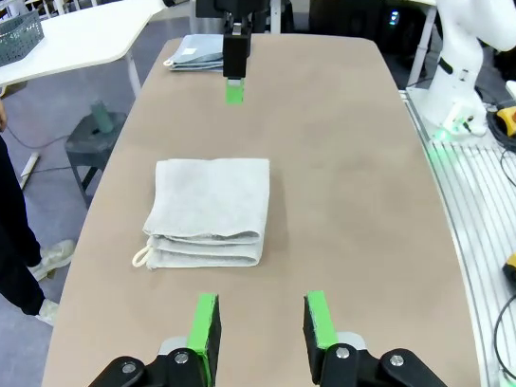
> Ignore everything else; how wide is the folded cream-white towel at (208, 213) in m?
0.179m
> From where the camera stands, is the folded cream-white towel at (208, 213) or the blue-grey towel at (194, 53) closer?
the folded cream-white towel
